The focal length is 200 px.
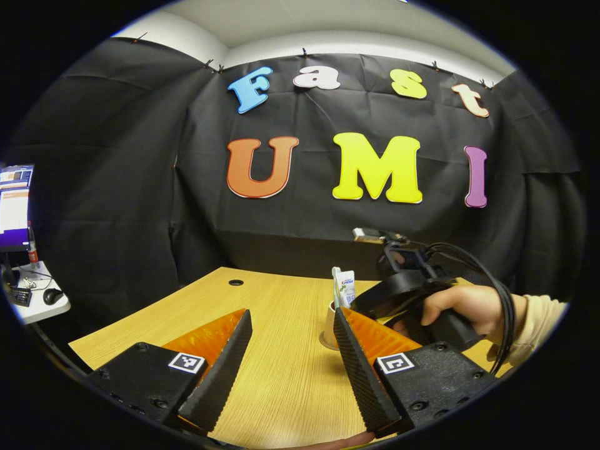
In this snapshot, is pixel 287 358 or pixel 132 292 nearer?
pixel 287 358

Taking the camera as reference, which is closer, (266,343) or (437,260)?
(266,343)

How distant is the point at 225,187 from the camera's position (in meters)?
0.748

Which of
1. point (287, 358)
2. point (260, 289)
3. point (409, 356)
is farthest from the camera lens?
point (260, 289)

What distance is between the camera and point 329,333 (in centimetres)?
34.5

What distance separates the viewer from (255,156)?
73.6cm

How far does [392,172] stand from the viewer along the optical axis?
2.239 ft

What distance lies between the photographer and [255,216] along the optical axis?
73.9cm

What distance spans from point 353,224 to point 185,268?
715 millimetres

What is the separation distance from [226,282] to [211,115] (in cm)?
79.2

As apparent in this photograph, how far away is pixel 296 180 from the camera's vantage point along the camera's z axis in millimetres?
724

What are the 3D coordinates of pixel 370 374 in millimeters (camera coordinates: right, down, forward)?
(31, 74, 60)

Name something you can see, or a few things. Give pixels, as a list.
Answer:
- side table [34,300]
- cup [330,317]
- monitor [12,203]
- toothpaste tube [346,289]

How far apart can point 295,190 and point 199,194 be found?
1.242 ft

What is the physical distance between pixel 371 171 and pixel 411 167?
177 millimetres

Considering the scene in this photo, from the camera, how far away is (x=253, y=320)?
411mm

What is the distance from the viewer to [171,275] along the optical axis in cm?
72.6

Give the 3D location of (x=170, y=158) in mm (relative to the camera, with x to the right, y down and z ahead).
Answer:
(-549, -327, 677)
